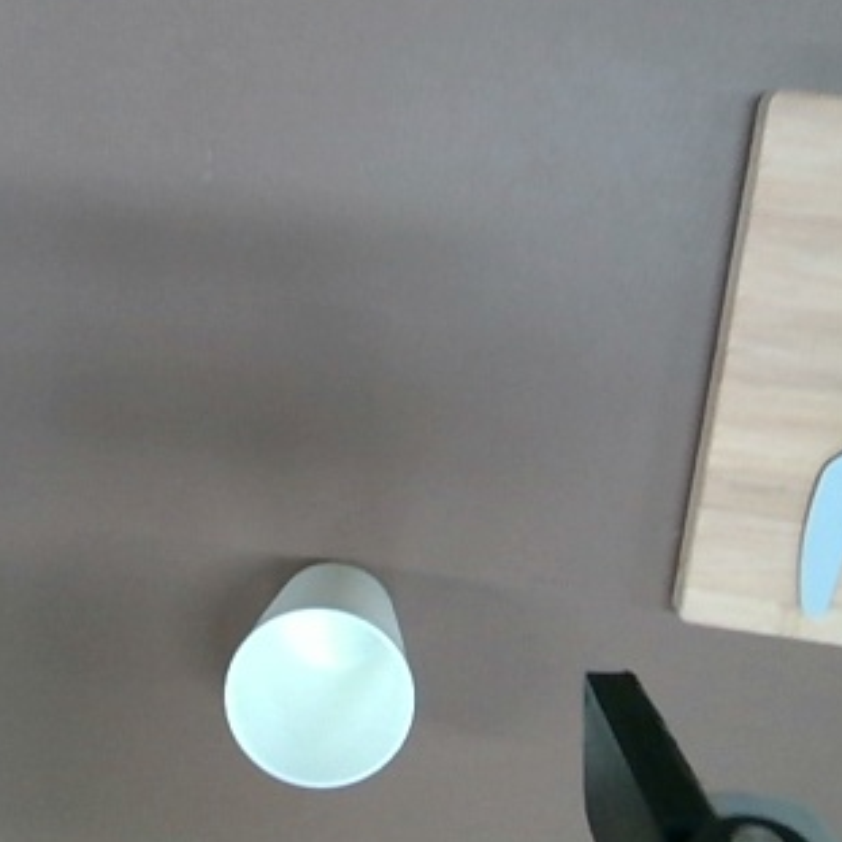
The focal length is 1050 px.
### The cup — depth? Use mm.
The camera's distance to the cup comes out to 483 mm.

### Judging by the image, how wide do you think the cup is? Use mm.
The real width of the cup is roughly 77 mm.

